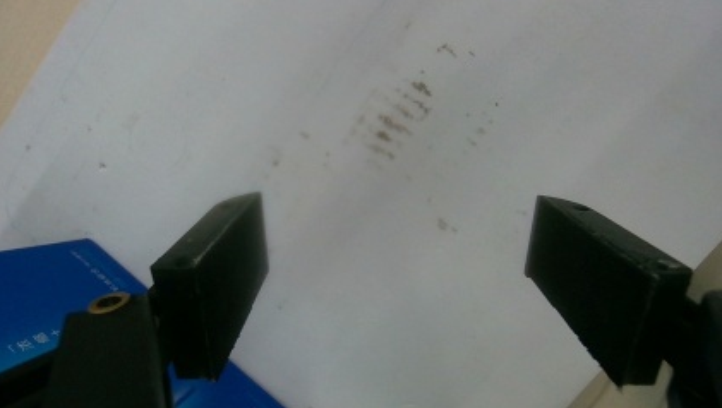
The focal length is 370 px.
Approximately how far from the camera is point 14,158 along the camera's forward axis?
1.032 feet

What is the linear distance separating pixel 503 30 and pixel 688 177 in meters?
0.169

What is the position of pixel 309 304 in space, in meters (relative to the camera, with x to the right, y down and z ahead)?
(-0.041, 0.080, 0.297)

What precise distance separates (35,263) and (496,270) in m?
0.329

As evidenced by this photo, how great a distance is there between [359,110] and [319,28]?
70mm

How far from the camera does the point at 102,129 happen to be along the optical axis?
1.001 feet

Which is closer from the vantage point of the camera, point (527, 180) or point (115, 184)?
point (527, 180)

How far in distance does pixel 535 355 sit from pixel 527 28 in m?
0.244

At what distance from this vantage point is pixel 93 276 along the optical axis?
10.97 inches

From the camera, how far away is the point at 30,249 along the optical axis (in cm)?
26.2

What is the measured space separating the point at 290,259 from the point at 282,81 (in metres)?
0.140

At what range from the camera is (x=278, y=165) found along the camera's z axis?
0.960 feet

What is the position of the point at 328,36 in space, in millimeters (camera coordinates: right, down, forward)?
(-25, -127, 282)

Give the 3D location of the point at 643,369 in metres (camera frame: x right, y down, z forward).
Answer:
(0.054, 0.032, 0.070)

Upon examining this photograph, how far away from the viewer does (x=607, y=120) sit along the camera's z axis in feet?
0.874

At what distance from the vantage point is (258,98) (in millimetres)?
291

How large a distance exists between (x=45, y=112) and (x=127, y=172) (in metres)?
0.088

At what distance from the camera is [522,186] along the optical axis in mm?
275

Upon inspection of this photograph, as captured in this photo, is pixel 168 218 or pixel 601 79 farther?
pixel 168 218

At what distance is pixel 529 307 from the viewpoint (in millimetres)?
281
